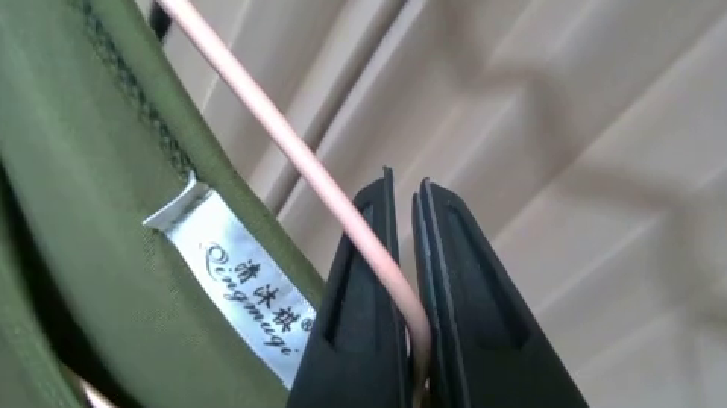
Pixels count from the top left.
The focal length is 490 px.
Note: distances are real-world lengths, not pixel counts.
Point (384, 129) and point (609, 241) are 31.8 centimeters apart.
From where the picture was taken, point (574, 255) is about 60.4 centimeters away.
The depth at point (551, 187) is 59.0 centimeters.
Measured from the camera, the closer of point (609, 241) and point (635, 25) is point (635, 25).
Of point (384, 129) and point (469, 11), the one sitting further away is point (384, 129).
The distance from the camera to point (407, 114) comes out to 65.0 centimeters.
